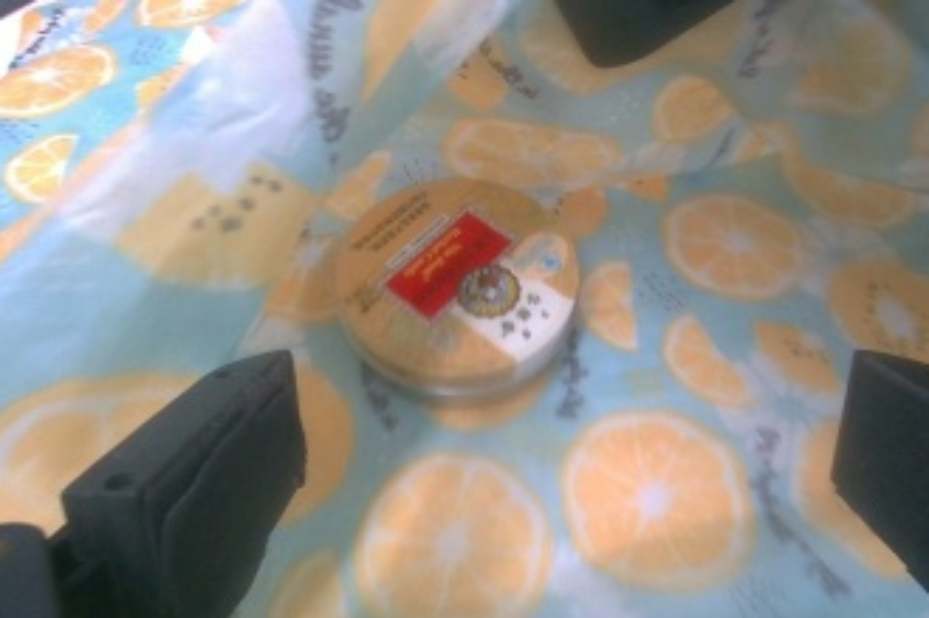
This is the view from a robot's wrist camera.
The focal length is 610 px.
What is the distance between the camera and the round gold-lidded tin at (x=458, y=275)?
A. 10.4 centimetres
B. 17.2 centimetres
B

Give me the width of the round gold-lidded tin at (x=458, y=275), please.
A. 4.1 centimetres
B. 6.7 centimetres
B

